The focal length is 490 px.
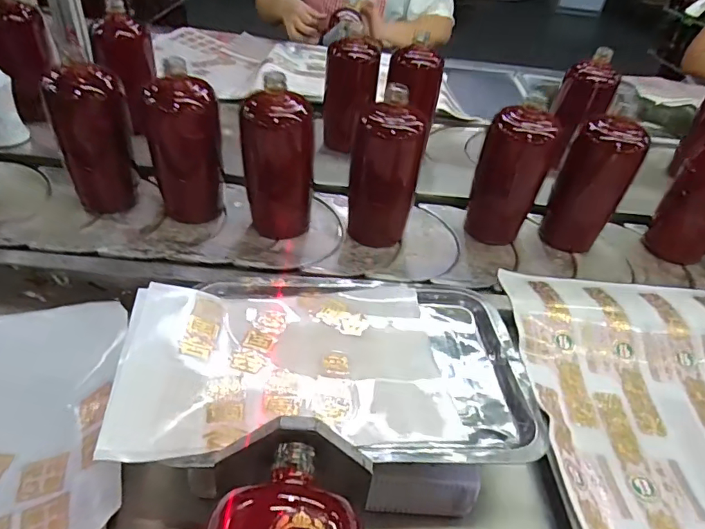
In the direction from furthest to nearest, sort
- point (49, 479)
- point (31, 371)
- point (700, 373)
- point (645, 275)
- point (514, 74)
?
1. point (514, 74)
2. point (645, 275)
3. point (700, 373)
4. point (31, 371)
5. point (49, 479)

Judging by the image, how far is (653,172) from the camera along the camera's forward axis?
94.1 cm

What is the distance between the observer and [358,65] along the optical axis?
74.2 cm

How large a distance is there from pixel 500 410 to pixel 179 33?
4.055 ft

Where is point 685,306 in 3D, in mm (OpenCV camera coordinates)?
(389, 49, 568)

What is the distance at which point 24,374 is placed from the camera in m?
0.449

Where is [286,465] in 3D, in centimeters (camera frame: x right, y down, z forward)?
(-3.7, 11.4, 27.6)

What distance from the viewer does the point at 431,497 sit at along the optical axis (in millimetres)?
373

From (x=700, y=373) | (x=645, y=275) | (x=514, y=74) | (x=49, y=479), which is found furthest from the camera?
(x=514, y=74)

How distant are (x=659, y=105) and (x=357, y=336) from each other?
1261mm

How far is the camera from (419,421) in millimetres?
390

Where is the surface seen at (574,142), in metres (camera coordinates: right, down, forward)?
(0.275, -0.151, 0.602)

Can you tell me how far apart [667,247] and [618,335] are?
215mm

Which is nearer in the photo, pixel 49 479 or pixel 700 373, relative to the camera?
pixel 49 479

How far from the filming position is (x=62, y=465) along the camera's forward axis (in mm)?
381

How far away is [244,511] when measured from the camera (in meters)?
0.246

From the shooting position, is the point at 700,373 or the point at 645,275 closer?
the point at 700,373

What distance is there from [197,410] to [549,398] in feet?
1.058

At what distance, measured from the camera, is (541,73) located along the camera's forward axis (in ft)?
4.193

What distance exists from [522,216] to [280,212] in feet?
1.023

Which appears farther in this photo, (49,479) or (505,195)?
(505,195)

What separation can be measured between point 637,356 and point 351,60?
555mm

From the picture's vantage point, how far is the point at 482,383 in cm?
42.4
